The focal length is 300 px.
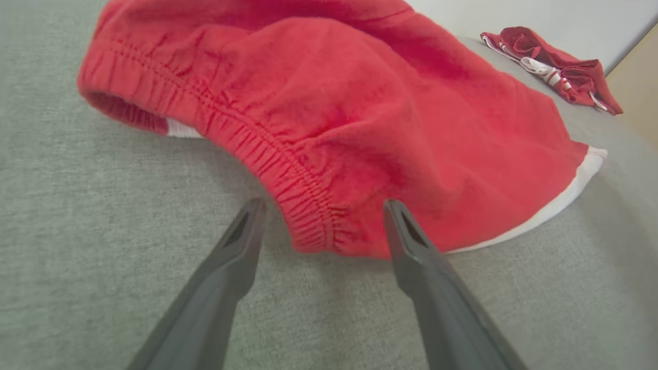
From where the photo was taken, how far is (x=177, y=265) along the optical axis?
4.18 inches

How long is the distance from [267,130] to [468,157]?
0.427 feet

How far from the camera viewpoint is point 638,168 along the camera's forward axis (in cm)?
33.0

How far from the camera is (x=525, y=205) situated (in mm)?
196

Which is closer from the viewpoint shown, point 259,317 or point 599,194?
point 259,317

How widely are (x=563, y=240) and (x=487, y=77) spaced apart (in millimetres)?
129

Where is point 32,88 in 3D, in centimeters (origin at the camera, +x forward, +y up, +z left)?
(13.6, 5.0, 15.0)

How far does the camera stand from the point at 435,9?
0.667m

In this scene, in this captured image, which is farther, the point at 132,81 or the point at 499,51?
the point at 499,51

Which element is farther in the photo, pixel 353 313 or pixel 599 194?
pixel 599 194

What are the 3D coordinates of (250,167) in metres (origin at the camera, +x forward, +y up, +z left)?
(0.115, 0.007, 0.031)

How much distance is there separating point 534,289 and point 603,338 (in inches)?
1.91

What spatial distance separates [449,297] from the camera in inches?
2.77

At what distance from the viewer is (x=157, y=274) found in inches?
4.02

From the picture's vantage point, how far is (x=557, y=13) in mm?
786

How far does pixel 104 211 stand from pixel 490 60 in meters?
0.491

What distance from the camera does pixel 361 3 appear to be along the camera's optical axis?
16.2cm

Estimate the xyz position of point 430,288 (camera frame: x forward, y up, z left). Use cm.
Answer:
(7.4, -2.6, -2.6)

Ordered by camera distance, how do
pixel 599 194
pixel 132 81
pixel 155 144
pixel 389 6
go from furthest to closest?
pixel 599 194 > pixel 389 6 > pixel 155 144 > pixel 132 81

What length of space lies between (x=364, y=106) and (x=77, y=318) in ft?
0.431

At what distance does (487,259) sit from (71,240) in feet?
0.638

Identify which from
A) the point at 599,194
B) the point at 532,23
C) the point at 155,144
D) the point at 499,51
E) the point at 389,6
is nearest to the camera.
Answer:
the point at 155,144

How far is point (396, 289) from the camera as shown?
131mm
